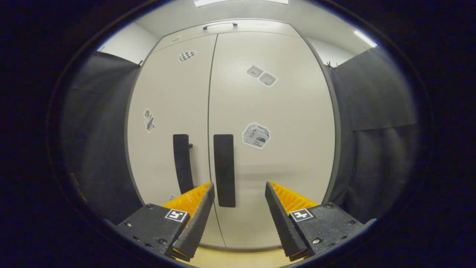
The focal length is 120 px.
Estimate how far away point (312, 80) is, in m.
0.188
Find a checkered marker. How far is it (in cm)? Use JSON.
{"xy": [187, 54], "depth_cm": 21.4}
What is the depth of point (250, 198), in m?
0.198
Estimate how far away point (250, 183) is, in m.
0.198
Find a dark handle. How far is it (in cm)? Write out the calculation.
Pixel: (222, 139)
Opposite edges: (215, 171), (234, 170)
Size in the image = √((234 - 215)² + (171 - 170)²) = 19 px
Real size ≈ 3.0 cm
Distance = focal length × real size / size in the image = 120 × 3.0 / 19 = 18.9 cm
